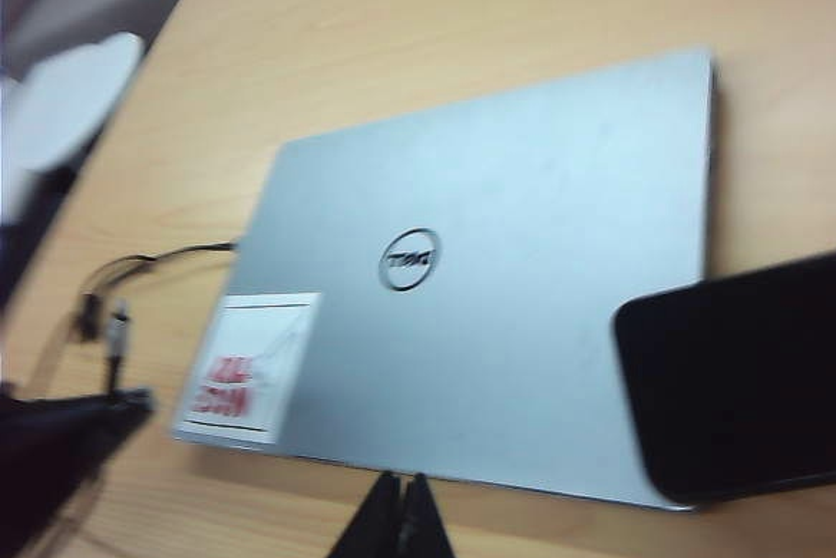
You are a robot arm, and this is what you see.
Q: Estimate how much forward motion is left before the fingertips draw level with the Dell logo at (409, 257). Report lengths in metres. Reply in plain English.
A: To be level with the Dell logo at (409, 257), the gripper must still advance 0.250 metres.
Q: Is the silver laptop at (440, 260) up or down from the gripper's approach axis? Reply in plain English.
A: To aim directly at the silver laptop at (440, 260), the end effector must shift, in its own frame, down.
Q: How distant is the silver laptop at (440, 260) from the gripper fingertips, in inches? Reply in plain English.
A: Right now, the silver laptop at (440, 260) is 10.3 inches from the gripper tips.
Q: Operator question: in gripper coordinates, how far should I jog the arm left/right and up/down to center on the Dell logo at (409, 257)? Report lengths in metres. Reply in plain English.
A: Aligning the claw with the Dell logo at (409, 257) in the gripper's frame takes 0.029 metres left and 0.117 metres down.
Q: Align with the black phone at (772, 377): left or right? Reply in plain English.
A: Relative to the gripper, the black phone at (772, 377) is on the right.
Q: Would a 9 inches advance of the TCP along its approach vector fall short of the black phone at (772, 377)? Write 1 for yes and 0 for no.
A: 0
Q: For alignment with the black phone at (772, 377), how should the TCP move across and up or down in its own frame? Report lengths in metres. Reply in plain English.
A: To line the gripper up with the black phone at (772, 377) in its own frame, it should move 0.115 metres right and 0.080 metres down.
